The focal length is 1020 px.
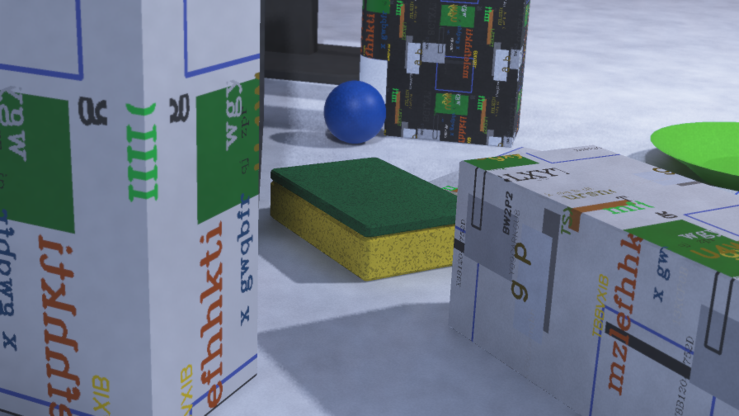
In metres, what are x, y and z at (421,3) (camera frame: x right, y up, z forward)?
(0.038, 0.149, 0.746)

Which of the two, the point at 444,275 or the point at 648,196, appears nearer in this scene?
the point at 648,196

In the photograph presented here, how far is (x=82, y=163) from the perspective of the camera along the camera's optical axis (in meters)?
0.320

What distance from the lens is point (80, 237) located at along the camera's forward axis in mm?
328

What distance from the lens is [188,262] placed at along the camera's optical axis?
1.118 ft

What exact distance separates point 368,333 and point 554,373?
0.089m

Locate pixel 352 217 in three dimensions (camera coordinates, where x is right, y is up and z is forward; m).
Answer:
(-0.008, -0.005, 0.500)

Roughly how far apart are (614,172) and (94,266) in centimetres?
21.3

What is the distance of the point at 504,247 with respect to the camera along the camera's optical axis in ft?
1.343

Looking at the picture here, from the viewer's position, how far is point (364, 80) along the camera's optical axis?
88.7 centimetres

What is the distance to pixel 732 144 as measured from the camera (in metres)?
0.761

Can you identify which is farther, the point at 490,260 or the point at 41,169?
the point at 490,260

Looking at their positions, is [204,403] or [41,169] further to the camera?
[204,403]

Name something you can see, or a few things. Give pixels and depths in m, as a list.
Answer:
- ball (355, 111): 0.728 m
- sponge (367, 215): 0.504 m

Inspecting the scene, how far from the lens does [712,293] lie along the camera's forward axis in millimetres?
318

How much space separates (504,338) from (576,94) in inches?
23.27

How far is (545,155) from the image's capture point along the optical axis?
443 millimetres

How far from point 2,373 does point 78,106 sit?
108 millimetres
